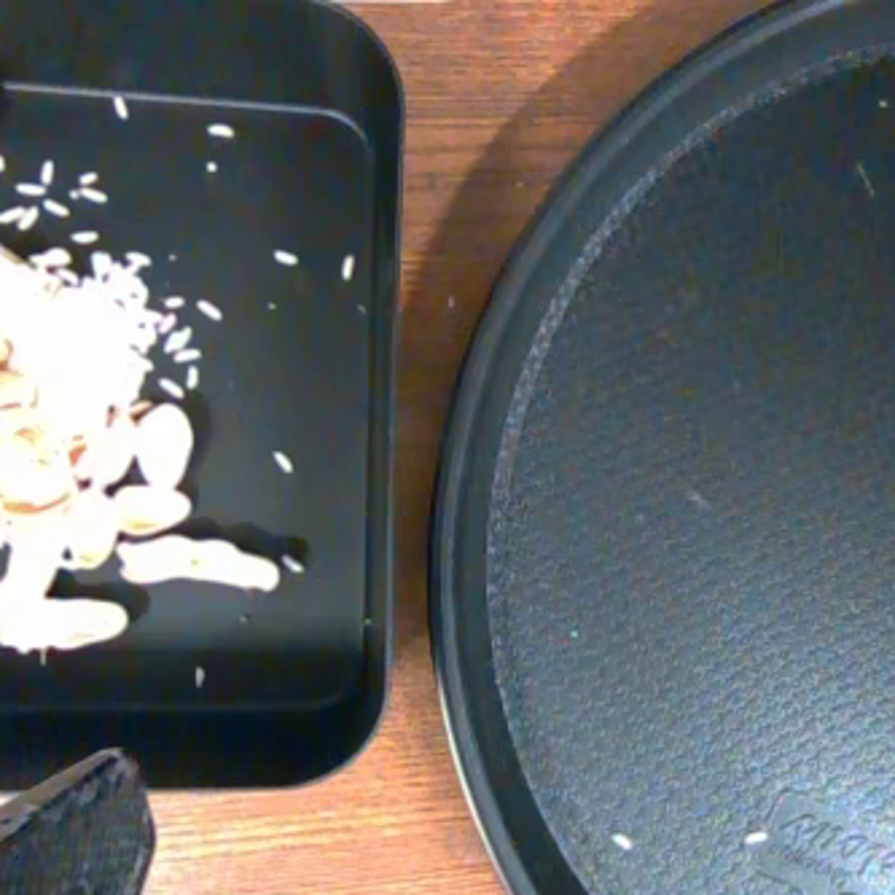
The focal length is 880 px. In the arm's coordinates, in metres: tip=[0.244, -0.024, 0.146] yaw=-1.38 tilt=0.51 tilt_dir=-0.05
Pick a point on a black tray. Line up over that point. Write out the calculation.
Black tray: pixel (275, 68)
Where the gripper would land: (503, 624)
Error right in the picture: about -0.064 m
Error up in the picture: about 0.149 m
Picture right, in the arm's axes = (cos(yaw), sin(yaw)) = (cos(-1.38), sin(-1.38)) = (0.190, -0.982)
Picture up, in the arm's axes = (-sin(yaw), cos(yaw)) = (0.982, 0.190)
Move = error right * picture right + error up * picture up = -0.064 * (0.190, -0.982) + 0.149 * (0.982, 0.190) = (0.134, 0.091) m
Goal = tip + move = (0.244, -0.024) + (0.134, 0.091) = (0.378, 0.067) m
Length of the move = sqrt(0.134^2 + 0.091^2) = 0.162 m
Lined up already (within 0.02 m)? 0.162 >= 0.02, so no
